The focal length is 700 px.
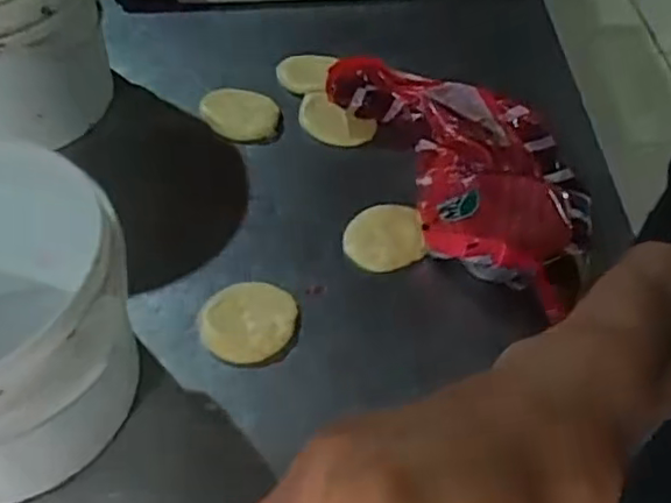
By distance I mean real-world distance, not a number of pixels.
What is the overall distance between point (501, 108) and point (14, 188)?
1.414ft

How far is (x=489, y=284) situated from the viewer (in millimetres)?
624

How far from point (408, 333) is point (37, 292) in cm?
32.7

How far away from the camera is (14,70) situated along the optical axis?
62.3 cm

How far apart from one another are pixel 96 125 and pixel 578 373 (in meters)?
0.624

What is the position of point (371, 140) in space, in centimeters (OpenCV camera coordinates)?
(3.7, -11.6, 73.0)

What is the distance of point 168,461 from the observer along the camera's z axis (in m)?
0.518

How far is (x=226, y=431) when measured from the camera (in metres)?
0.536

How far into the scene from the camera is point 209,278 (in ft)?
2.091

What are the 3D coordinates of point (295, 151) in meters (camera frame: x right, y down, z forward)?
(-0.041, -0.102, 0.718)

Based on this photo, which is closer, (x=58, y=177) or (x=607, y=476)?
(x=607, y=476)

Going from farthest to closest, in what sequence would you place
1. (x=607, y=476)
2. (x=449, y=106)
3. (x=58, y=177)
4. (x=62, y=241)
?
(x=449, y=106) > (x=62, y=241) > (x=58, y=177) > (x=607, y=476)

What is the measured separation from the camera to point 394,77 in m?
0.730

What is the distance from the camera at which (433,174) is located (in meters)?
0.673

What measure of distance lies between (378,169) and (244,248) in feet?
0.527

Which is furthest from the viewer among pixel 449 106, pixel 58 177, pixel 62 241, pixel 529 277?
pixel 449 106

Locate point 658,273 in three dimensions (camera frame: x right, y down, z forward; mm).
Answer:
(135, 9, 294)

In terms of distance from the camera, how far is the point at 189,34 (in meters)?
0.871

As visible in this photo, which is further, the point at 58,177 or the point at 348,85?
the point at 348,85

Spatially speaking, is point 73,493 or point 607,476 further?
point 73,493

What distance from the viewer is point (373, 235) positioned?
64.5cm

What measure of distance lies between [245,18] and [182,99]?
17.4 cm

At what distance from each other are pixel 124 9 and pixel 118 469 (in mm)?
585
